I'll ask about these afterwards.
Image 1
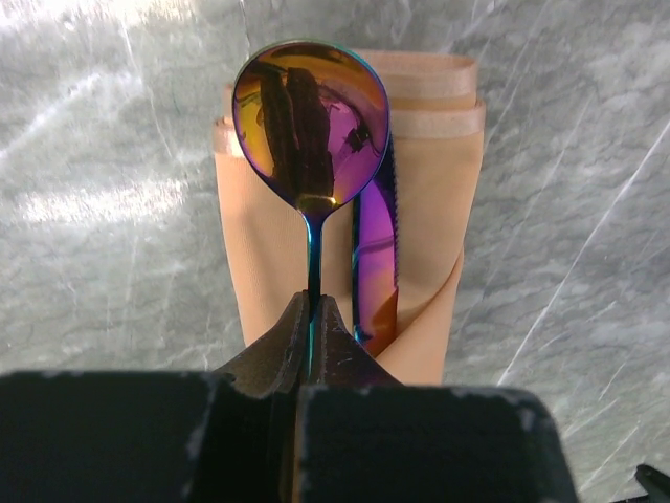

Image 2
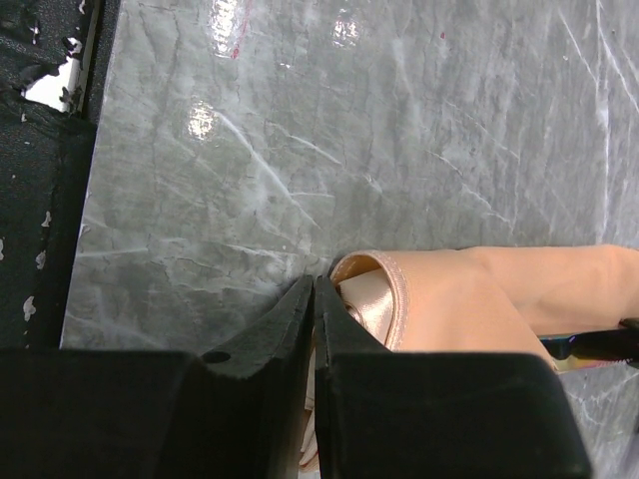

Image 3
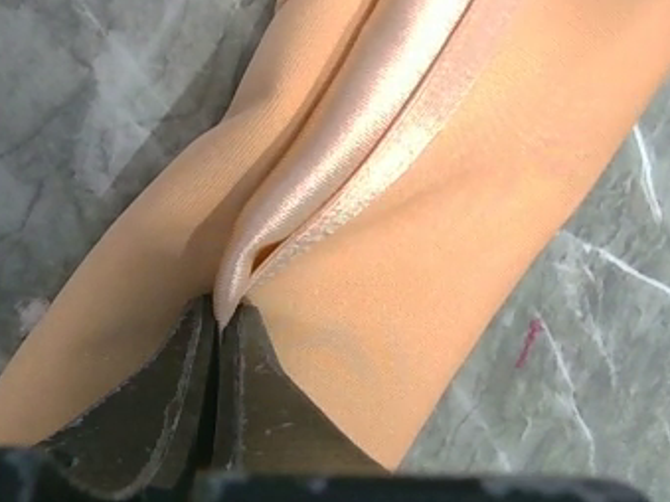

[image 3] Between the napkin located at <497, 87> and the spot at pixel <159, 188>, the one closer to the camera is the spot at pixel <159, 188>.
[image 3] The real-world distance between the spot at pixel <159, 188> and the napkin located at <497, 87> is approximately 2.8 inches.
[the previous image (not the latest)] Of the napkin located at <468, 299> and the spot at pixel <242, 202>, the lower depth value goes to the spot at pixel <242, 202>.
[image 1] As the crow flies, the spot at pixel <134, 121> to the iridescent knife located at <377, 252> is 3.8 inches.
